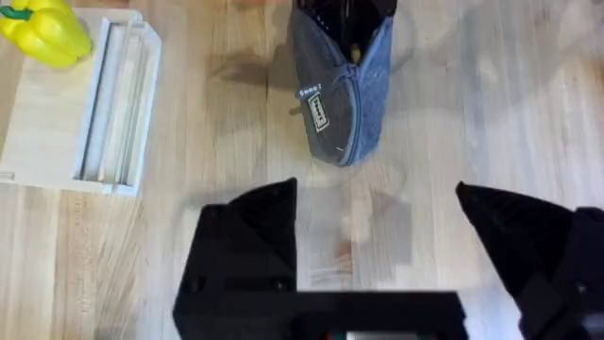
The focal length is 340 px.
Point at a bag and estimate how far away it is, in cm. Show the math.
Pixel: (343, 93)
Edge pixels: (334, 163), (341, 23)
Apparent size = √((341 - 334)² + (163 - 23)²) = 140 px
Physical size ≈ 13.3 cm
Distance from the camera = focal length × physical size / apparent size = 340 × 13.3 / 140 = 32.3 cm
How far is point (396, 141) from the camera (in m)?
0.391
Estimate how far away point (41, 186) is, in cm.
32.2
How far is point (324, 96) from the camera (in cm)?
32.6
